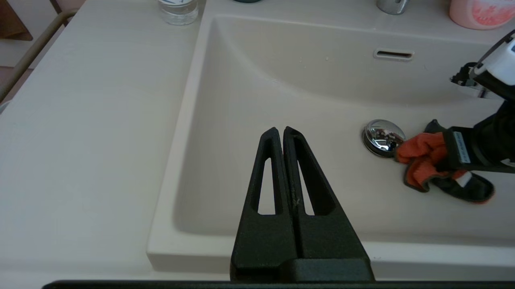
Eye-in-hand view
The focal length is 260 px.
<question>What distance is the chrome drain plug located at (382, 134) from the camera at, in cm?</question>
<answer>The depth is 42.7 cm.</answer>
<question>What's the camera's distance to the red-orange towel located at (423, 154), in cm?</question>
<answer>The depth is 38.4 cm.</answer>
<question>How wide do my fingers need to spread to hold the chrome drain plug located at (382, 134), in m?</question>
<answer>About 0.060 m, judging by the image.</answer>
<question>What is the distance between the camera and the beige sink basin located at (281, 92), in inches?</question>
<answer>It's roughly 17.8 in from the lens.</answer>
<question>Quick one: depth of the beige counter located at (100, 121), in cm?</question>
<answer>I'd estimate 32.7 cm.</answer>
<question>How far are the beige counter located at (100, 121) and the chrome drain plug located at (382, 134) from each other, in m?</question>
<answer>Roughly 0.420 m in a straight line.</answer>
